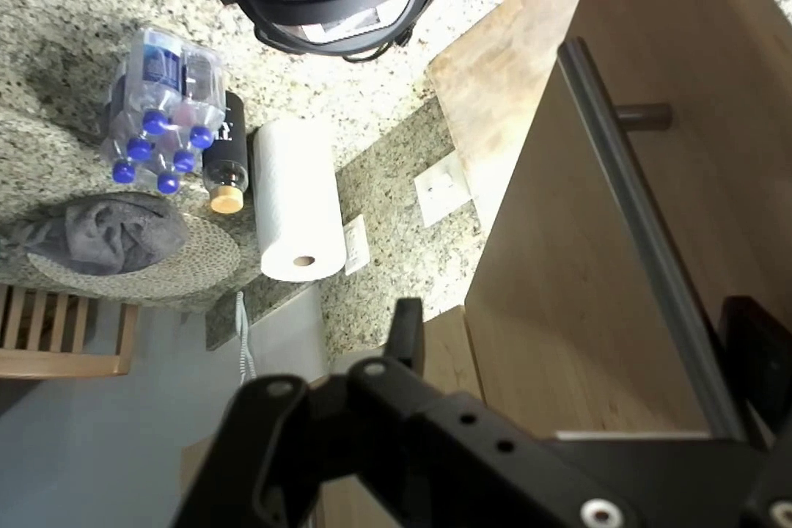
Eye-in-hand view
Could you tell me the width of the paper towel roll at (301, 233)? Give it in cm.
About 15.4 cm across.
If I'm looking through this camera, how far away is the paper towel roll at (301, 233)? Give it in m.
The depth is 0.970 m.
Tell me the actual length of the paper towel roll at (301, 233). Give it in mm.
My estimate is 325 mm.
